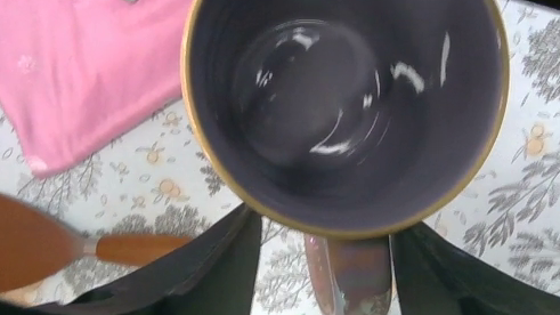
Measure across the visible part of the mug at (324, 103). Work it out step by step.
Physical size ~ 8.0 cm
Opposite edges: (190, 15), (458, 192)
Apparent size = sqrt((458 - 190)**2 + (192 - 15)**2) = 321 px
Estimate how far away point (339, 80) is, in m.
0.160
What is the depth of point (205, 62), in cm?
11.9
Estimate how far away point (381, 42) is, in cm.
15.0
